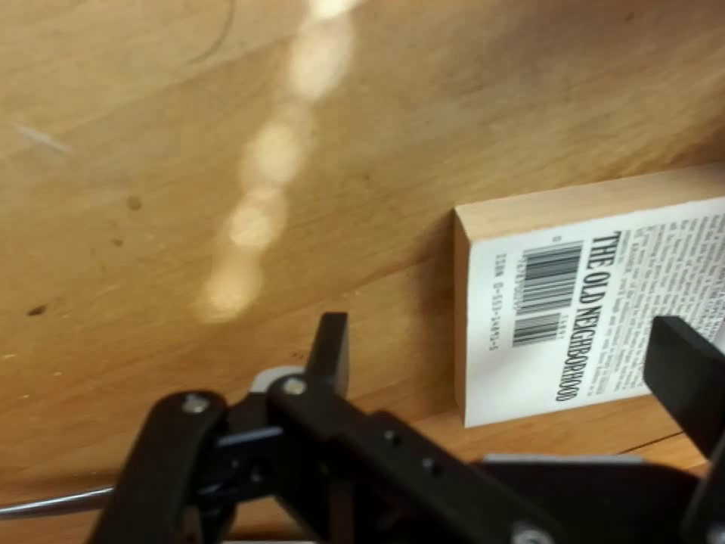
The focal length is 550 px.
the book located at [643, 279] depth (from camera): 7.2 inches
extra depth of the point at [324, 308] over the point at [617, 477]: 4.2 inches
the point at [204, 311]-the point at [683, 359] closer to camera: the point at [683, 359]
